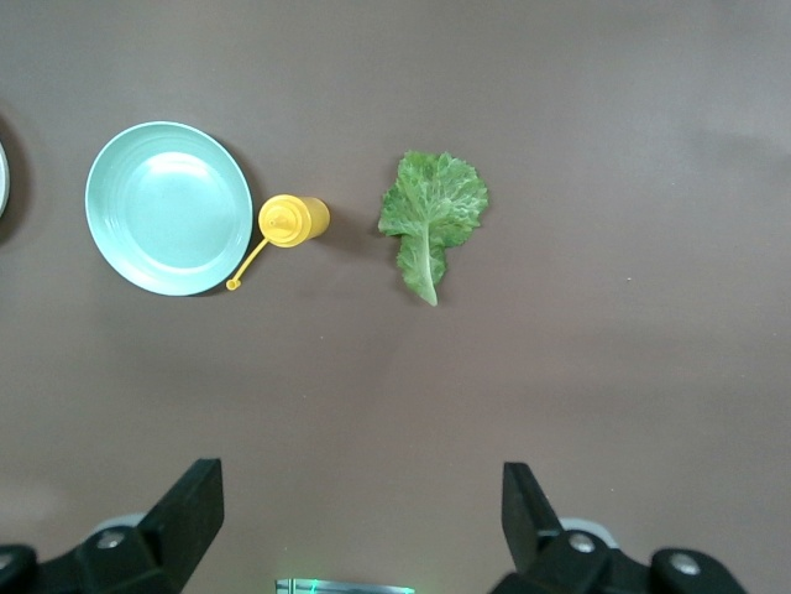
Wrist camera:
### In the wrist camera's image, what's the vertical gap between the yellow squeeze bottle seen at (291, 220) and the gripper's pointing direction (cm)?
9.8 cm up

### In the wrist camera's image, what's the vertical gap between the green lettuce leaf seen at (434, 218) and the gripper's pointing direction (cm)?
10.6 cm up

### Sideways move to line up with the yellow squeeze bottle seen at (291, 220), please. Use cm.
8.2 cm to the left

### Which direction and how far sideways to align the fingertips with the green lettuce leaf seen at (434, 218) (cm)?
5.5 cm to the right

